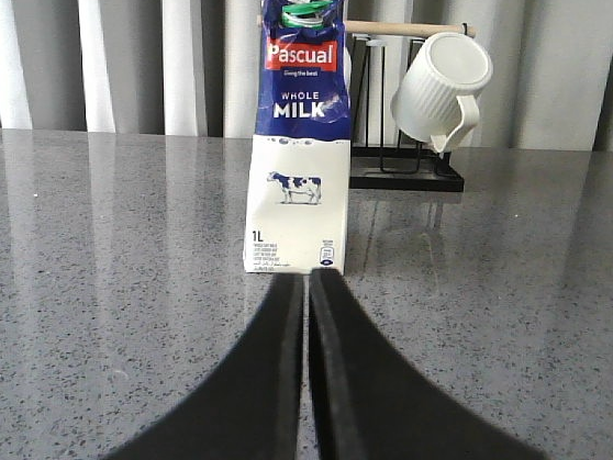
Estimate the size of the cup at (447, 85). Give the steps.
Physical size ≈ 11.7 cm
Edges: (417, 139), (474, 41)
Size in pixels = sqrt((474 - 417)^2 + (139 - 41)^2) = 113 px
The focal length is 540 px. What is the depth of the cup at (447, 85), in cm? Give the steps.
Distance = focal length * physical size / size in pixels = 540 * 11.7 / 113 = 55.9 cm
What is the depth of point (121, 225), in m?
0.470
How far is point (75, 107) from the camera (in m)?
0.773
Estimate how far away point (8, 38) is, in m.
0.707
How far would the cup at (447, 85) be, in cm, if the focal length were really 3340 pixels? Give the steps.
Distance = focal length * physical size / size in pixels = 3340 * 11.7 / 113 = 345.8 cm
